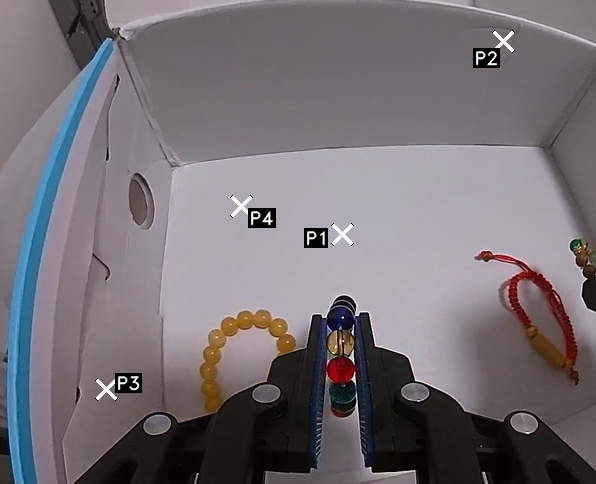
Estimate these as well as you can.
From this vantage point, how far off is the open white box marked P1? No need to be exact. That's 22 cm.
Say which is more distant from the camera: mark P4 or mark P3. I'd go with mark P4.
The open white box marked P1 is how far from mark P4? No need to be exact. Just about 7 cm.
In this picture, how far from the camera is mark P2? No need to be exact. 17 cm.
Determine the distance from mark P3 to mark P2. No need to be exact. Close to 29 cm.
